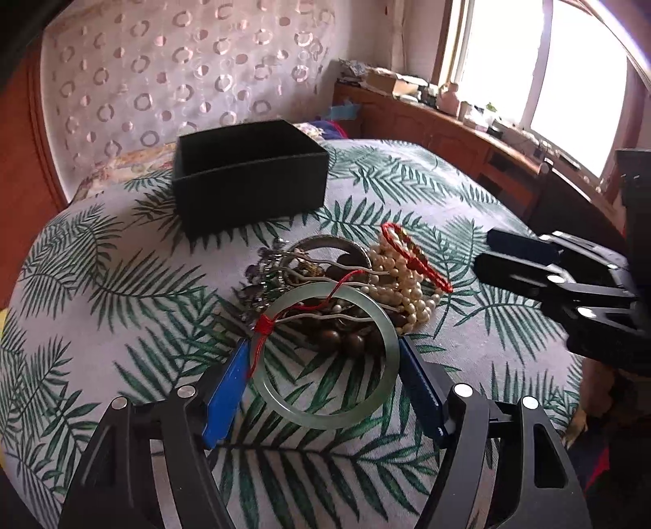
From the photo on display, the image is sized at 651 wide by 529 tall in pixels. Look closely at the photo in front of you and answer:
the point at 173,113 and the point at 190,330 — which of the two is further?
the point at 173,113

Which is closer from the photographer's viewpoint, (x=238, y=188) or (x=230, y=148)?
(x=238, y=188)

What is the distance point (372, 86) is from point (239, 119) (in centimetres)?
107.6

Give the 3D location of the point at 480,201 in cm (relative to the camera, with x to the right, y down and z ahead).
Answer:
(22.3, -10.8, 29.7)

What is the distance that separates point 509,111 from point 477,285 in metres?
1.75

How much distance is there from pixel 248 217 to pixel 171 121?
6.433 feet

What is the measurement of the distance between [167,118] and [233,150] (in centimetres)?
184.6

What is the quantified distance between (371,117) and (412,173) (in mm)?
1629

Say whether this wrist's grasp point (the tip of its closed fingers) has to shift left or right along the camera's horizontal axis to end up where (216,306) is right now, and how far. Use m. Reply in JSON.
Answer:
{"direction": "left", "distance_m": 0.069}

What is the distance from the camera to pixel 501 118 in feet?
3.60

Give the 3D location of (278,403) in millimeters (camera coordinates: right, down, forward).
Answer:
(-22, 59, 105)

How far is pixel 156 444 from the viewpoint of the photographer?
0.09m

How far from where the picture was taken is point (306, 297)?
0.12 meters

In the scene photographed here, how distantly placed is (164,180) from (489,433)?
364mm

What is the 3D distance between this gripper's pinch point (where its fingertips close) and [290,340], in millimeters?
23

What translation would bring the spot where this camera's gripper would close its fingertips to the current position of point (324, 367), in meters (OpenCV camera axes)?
(0.000, 0.015, 0.002)

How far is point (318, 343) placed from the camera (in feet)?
0.46

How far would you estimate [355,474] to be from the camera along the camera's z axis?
94mm

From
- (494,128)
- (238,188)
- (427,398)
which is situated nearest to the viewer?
(427,398)

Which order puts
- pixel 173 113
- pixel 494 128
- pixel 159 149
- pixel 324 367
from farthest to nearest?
pixel 173 113 > pixel 494 128 > pixel 159 149 > pixel 324 367

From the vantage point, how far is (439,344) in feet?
0.48

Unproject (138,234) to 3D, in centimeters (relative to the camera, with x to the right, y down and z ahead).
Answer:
(-17.5, -4.0, 18.5)

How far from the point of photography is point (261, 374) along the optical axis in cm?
10.7

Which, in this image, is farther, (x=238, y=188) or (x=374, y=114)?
(x=374, y=114)

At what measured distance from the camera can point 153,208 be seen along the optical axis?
0.21 meters

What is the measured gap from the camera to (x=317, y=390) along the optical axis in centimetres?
12.3

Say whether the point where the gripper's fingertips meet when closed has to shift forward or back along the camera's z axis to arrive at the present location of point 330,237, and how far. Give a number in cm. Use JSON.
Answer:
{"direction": "forward", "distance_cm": 4.0}
